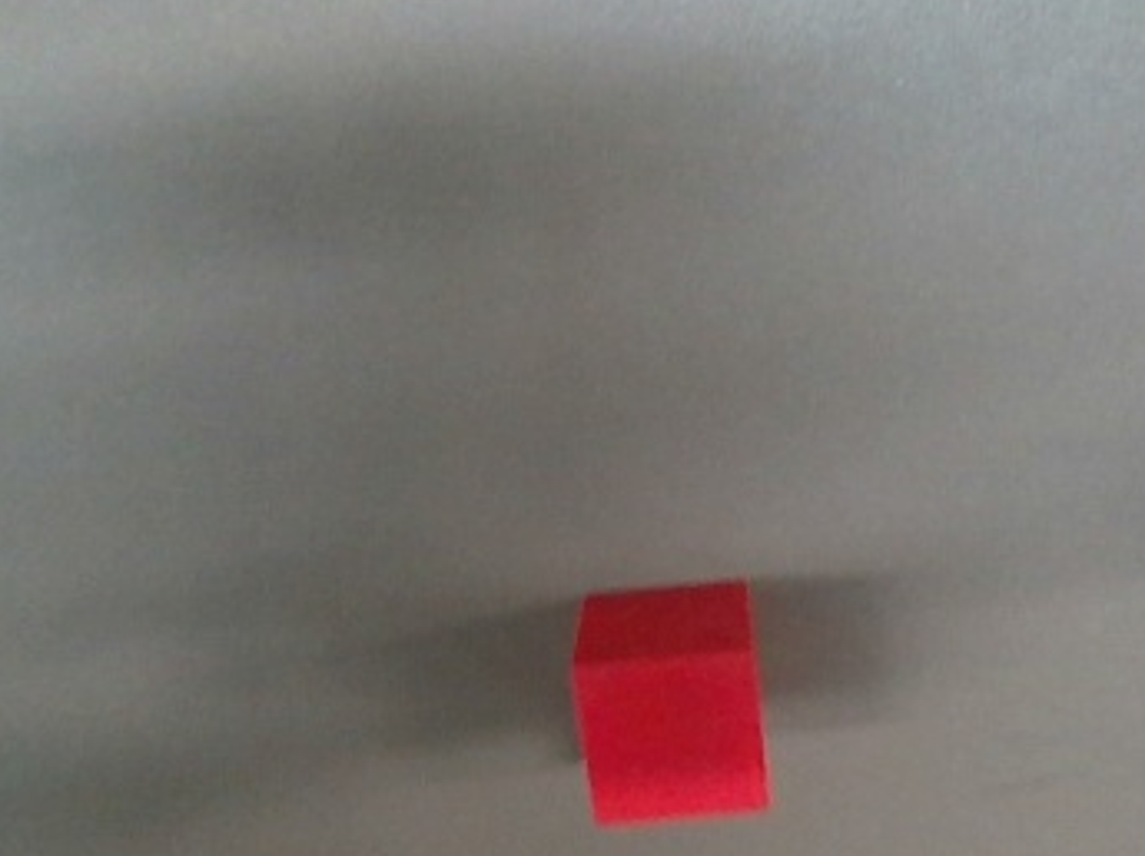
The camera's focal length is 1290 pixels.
(1) What would you say the width of the red cube is, in mm? Tell me briefly.
Solution: The true width of the red cube is 36 millimeters.
(2) Find the distance between the red cube and the camera. Answer in mm. Tell me briefly.
Solution: The distance between the lens and the red cube is 245 millimeters.
